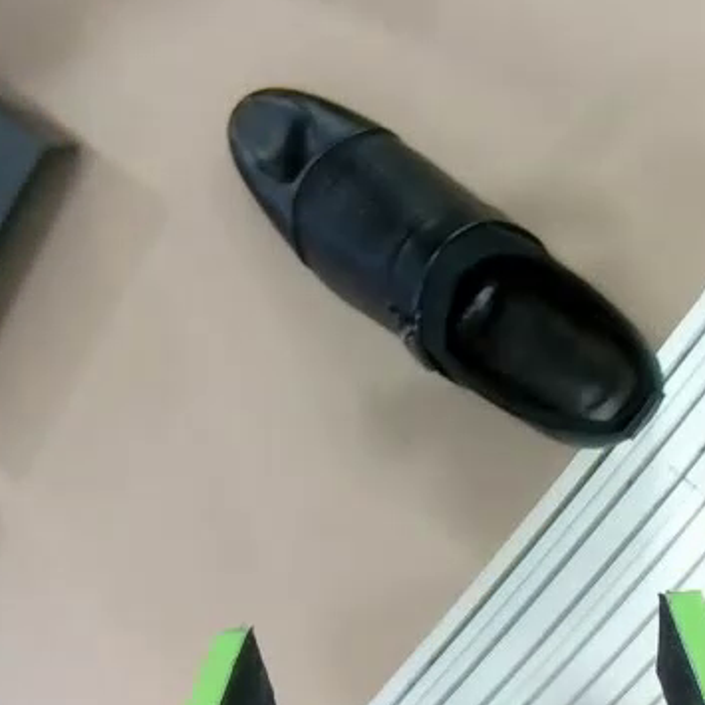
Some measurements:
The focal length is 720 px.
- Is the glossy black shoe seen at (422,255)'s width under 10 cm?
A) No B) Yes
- B
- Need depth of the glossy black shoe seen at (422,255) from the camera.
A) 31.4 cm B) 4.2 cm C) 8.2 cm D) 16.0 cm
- A
